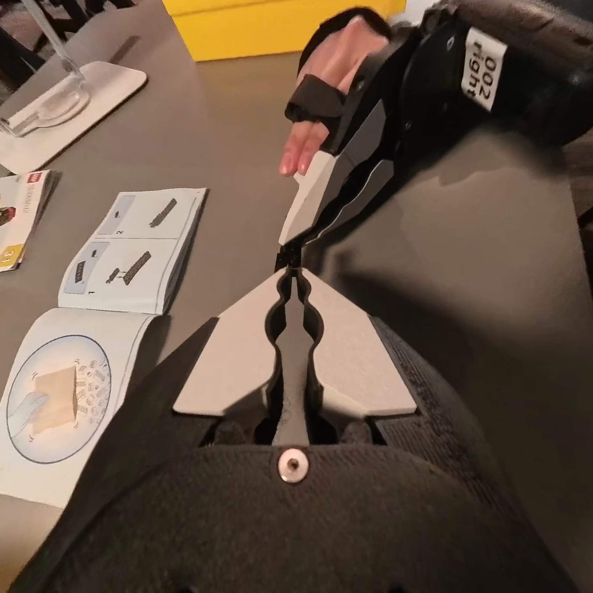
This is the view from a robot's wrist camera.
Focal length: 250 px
In the comparison between point (339, 34) and point (280, 178), the closer to the camera is point (339, 34).
The 3D distance between the bench @ (224, 144) and point (178, 193) comes to 8 centimeters.
The distance from the camera to the bench @ (224, 144) is 28 centimeters.
In terms of distance to the camera, between point (496, 408) and point (217, 77) the larger belongs to point (217, 77).
The depth at point (505, 439) is 14 centimeters.
The Euclidean distance from point (217, 77) to point (339, 34) measures 25 centimeters.
From the lens, point (592, 241) is about 26 centimeters away.
From where the picture was taken, point (178, 193) is about 25 centimeters away.
